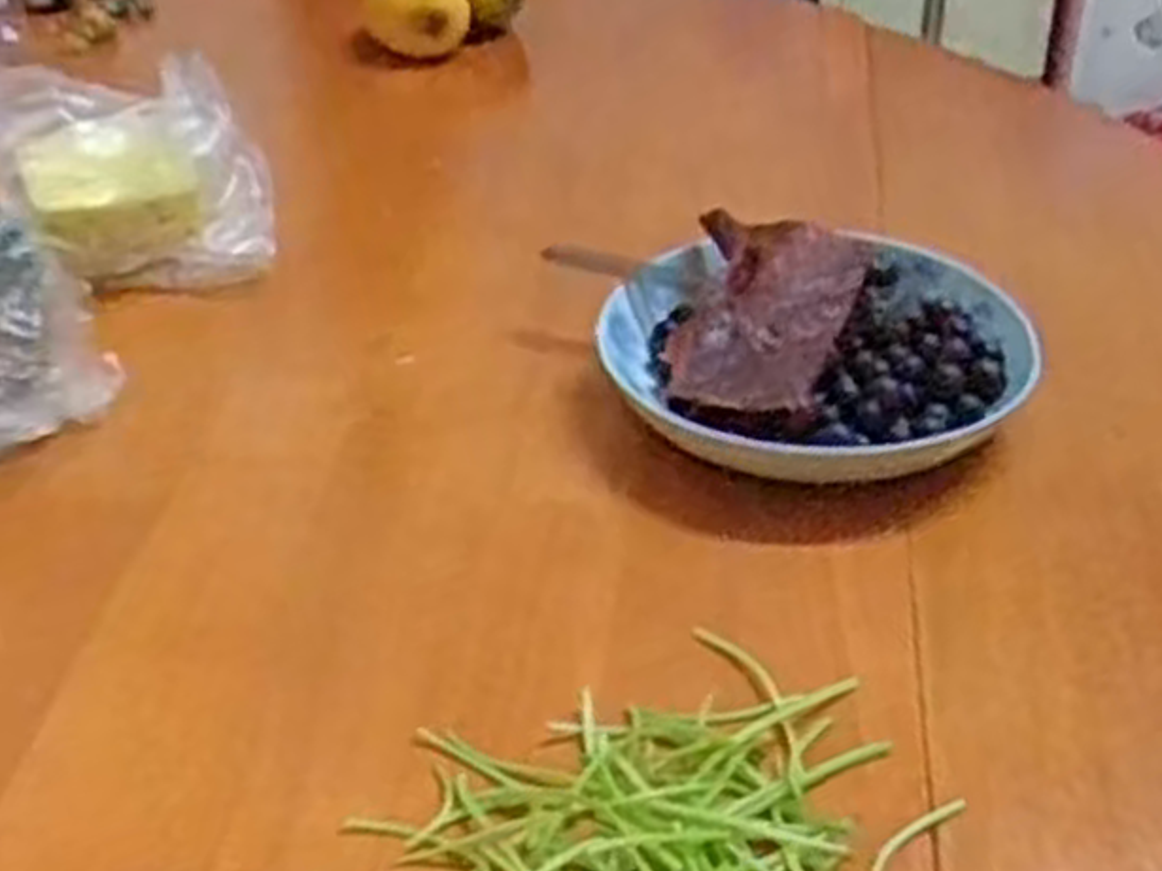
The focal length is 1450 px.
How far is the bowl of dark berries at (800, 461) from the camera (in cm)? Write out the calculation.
Opposite edges: (596, 360), (1045, 360)
Physical span ≈ 18.2 cm
Span in the image = 1045 − 596 = 449 px
Distance from the camera = focal length × physical span ÷ span in the image = 1450 × 18.2 ÷ 449 = 58.8 cm
